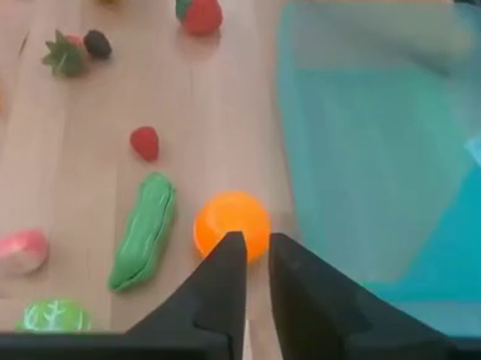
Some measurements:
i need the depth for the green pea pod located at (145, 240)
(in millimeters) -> 277 millimeters
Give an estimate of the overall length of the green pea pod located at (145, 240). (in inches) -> 3.3 inches
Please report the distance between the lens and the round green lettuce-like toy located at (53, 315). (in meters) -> 0.236 meters
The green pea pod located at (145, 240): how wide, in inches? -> 1.2 inches
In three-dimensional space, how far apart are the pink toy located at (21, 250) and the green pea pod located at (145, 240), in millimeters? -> 82 millimeters
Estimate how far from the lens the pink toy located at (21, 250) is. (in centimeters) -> 27.0 centimeters
